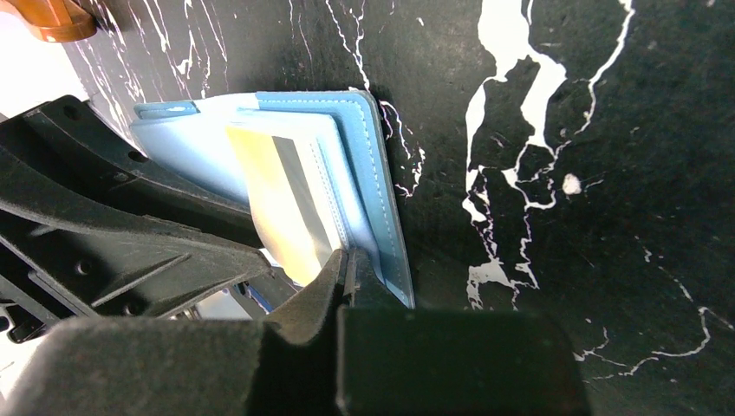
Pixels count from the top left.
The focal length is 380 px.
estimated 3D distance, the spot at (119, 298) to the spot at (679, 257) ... 8.3 in
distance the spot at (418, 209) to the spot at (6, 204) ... 6.0 in
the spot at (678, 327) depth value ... 3.1 in
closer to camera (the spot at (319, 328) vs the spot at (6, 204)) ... The spot at (319, 328)
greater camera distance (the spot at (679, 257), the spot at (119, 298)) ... The spot at (119, 298)
